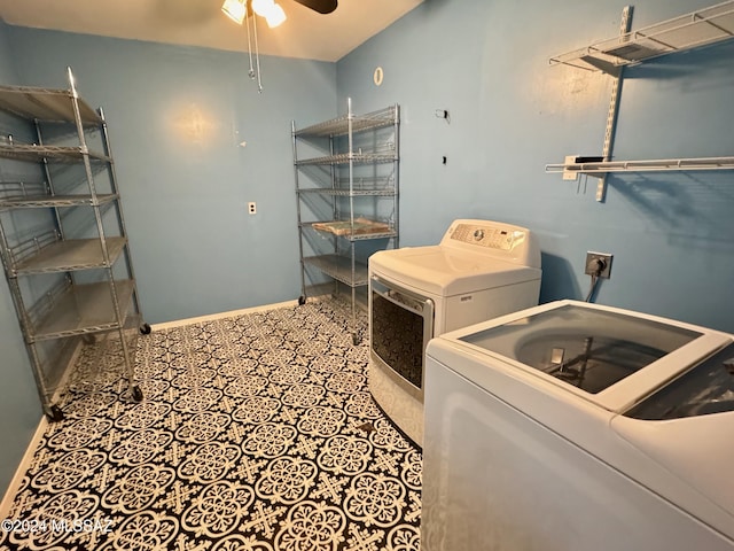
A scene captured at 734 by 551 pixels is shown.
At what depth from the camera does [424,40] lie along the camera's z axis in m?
2.41

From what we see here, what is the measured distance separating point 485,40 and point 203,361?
278 cm

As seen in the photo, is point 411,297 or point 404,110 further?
point 404,110

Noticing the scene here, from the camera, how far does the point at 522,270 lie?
5.50ft

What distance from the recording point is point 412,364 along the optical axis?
1.71 meters

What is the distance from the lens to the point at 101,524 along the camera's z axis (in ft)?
4.81

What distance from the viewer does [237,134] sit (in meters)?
3.30

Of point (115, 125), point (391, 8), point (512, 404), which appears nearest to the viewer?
point (512, 404)

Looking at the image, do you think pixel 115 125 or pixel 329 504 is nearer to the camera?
pixel 329 504

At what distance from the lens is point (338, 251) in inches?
158

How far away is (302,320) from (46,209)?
213 cm

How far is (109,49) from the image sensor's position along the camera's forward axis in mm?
2754

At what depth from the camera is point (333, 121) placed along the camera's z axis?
2.87m

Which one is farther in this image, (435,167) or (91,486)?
(435,167)

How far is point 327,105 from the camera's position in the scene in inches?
143

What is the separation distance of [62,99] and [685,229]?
3.04 meters

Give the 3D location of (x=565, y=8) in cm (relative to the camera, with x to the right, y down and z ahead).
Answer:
(87, -117, 159)

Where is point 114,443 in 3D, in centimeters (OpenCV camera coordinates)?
(-132, 88, 190)

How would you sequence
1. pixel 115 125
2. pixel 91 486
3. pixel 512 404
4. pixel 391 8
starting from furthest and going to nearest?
pixel 115 125
pixel 391 8
pixel 91 486
pixel 512 404

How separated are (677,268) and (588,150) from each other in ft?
1.95

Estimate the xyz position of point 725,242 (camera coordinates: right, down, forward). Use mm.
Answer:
(1204, -110, 1218)

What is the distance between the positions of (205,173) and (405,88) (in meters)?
1.88

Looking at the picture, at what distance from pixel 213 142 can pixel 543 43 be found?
2663 millimetres
